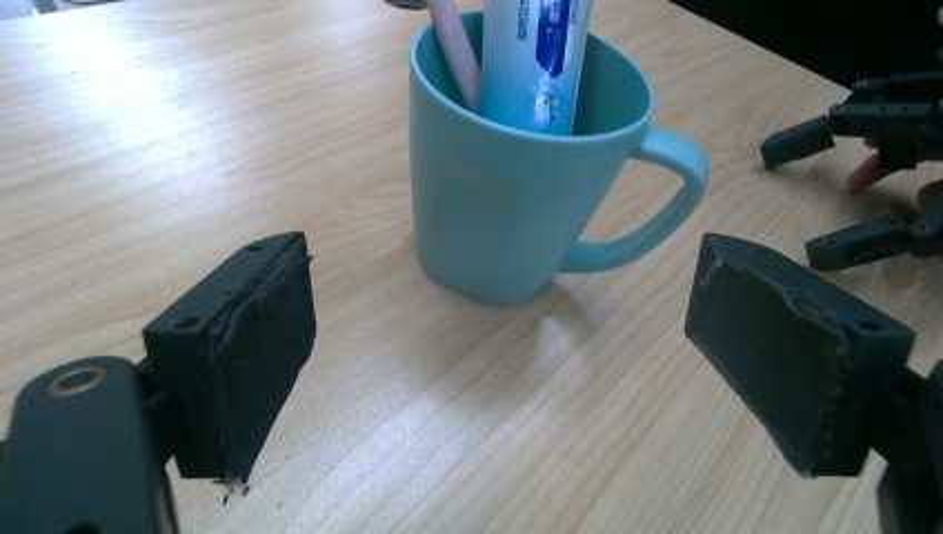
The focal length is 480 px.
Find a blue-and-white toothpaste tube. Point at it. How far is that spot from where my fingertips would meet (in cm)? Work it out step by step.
Where the fingertips would meet: at (514, 275), depth ≈ 11.2 cm
Blue-and-white toothpaste tube: at (534, 27), depth ≈ 16.3 cm
Forward = object depth − fingertip depth = 16.3 − 11.2 = 5.1 cm
Right of the fingertips ≈ 1.2 cm
Down from the fingertips ≈ -8.3 cm
Distance = √(forward² + right² + down²) = √(5.1² + 1.2² + (-8.3)²) = 9.8 cm
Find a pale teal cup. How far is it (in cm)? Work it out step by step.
Position in the image: (512, 183)
Edge pixels: (410, 166), (708, 166)
Size in the image = 708 − 410 = 298 px
True size ≈ 10.7 cm
Depth = focal length × true size ÷ size in the image = 480 × 10.7 ÷ 298 = 17.2 cm
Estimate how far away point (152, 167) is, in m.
0.249
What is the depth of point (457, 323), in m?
0.218
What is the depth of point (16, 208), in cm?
22.1
